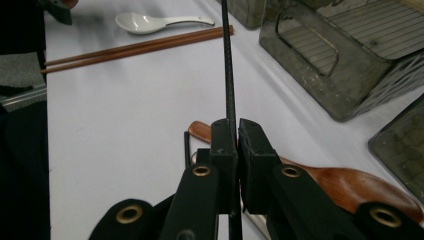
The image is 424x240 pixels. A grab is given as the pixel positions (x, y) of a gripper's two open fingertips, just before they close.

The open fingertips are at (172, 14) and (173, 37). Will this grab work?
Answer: Yes

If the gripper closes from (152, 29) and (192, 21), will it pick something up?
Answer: No

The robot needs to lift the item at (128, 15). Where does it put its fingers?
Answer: [[163, 14], [171, 38]]

